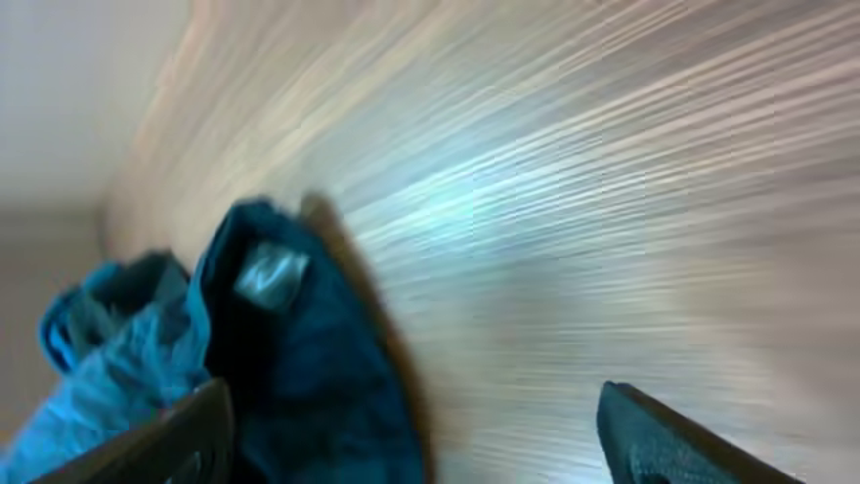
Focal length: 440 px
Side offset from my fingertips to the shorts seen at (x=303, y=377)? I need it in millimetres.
60 millimetres to the left.
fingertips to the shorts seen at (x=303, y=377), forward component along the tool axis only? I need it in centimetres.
~9.3 centimetres.
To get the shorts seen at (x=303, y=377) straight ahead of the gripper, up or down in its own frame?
Down.
